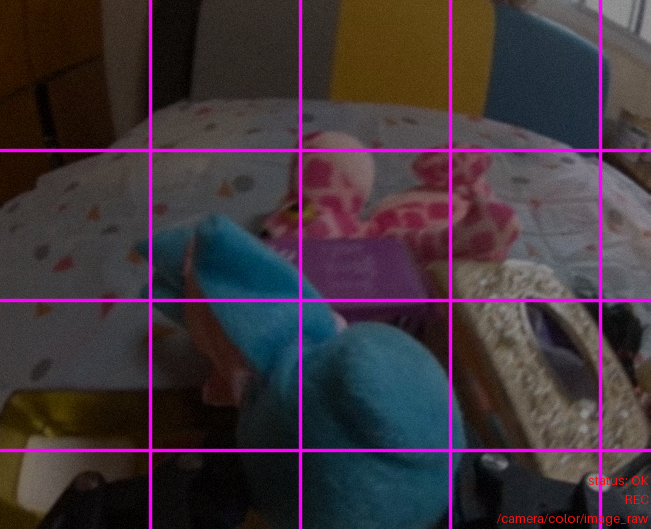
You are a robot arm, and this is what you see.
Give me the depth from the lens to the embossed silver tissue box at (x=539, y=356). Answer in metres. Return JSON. {"value_m": 0.162}
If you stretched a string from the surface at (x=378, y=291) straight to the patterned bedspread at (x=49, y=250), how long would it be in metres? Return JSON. {"value_m": 0.417}
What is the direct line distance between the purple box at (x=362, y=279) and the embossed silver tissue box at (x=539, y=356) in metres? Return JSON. {"value_m": 0.107}
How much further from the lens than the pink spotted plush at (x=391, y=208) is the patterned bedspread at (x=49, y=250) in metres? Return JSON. {"value_m": 0.056}
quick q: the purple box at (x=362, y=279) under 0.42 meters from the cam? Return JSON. {"value": true}
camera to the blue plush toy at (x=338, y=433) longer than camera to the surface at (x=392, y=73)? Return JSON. {"value": false}
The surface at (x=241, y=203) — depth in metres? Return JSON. {"value_m": 0.444}
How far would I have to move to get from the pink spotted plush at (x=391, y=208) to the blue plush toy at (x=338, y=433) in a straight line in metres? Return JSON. {"value_m": 0.263}
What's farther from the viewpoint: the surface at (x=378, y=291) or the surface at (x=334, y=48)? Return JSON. {"value": "surface at (x=334, y=48)"}
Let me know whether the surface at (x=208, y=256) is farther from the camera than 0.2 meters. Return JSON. {"value": false}
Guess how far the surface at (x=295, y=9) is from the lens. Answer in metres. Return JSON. {"value_m": 0.736}
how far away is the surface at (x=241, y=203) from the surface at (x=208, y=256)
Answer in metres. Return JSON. {"value_m": 0.370}
